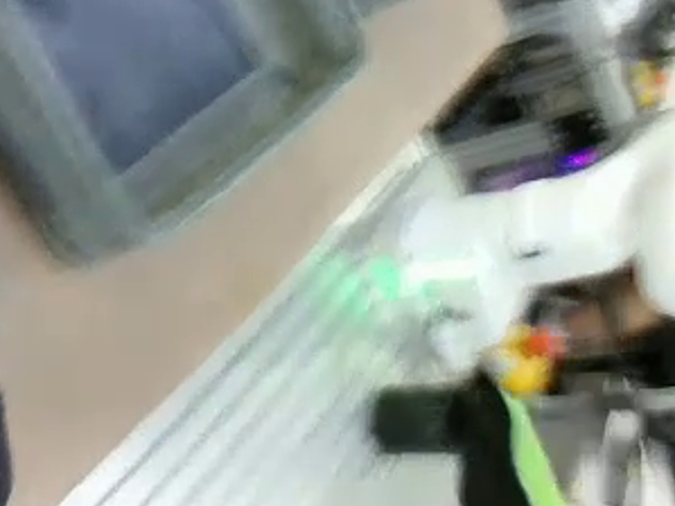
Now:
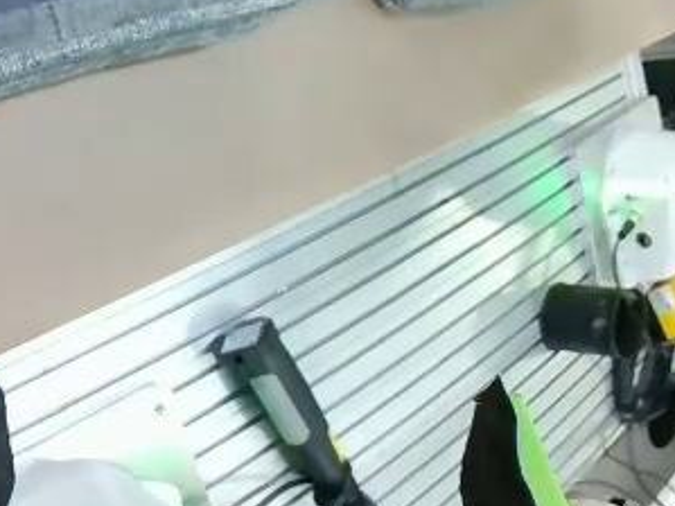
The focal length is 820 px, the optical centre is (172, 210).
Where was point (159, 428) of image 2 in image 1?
out of view
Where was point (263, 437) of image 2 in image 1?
out of view
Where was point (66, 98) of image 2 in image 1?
out of view
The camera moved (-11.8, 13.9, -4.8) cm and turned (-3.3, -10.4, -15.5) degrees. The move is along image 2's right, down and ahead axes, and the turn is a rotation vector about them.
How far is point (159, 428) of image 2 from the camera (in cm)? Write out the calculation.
Same point in image 1: out of view, so can't triangulate
Depth ≈ 62.4 cm
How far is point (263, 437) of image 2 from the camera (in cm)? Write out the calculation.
Same point in image 1: out of view, so can't triangulate
Depth ≈ 67.1 cm
